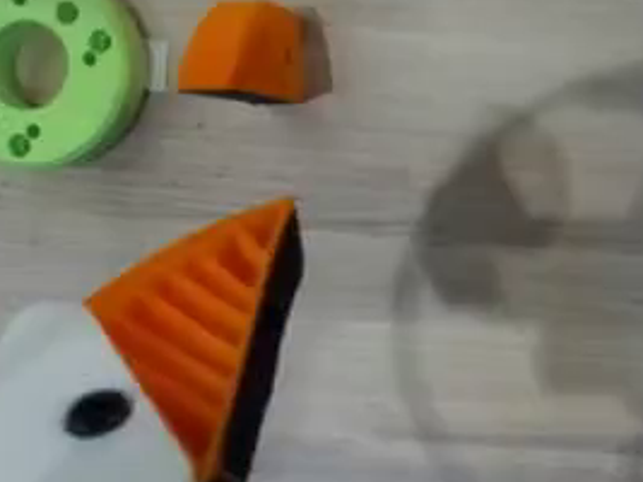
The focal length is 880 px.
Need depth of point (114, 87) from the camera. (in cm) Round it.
Around 39 cm.
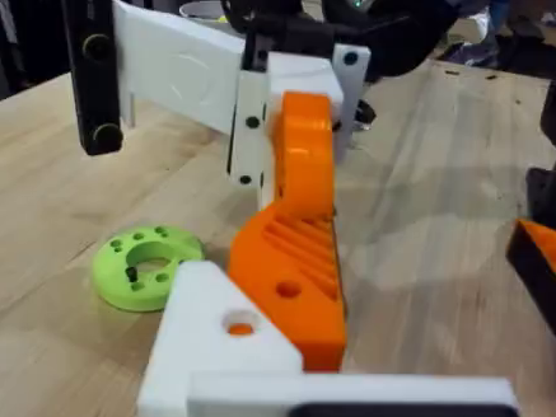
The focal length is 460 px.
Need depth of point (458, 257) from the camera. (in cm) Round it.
Around 43 cm.
